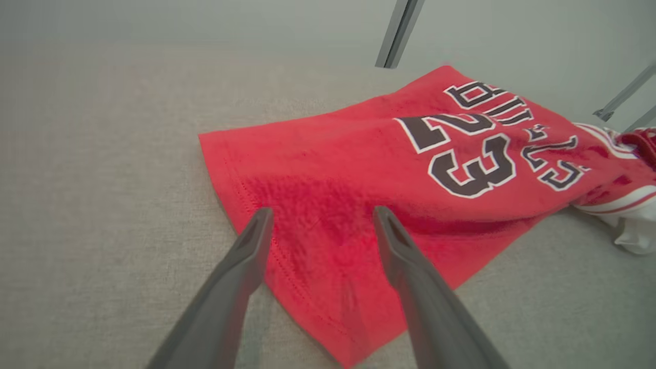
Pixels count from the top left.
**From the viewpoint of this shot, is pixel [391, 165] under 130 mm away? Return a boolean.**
false

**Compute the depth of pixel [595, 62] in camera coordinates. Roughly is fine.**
784 mm

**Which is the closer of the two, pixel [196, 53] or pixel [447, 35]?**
pixel [196, 53]

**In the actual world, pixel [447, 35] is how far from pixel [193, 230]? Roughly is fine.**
781 mm

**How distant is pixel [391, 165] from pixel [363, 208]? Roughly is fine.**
41 mm

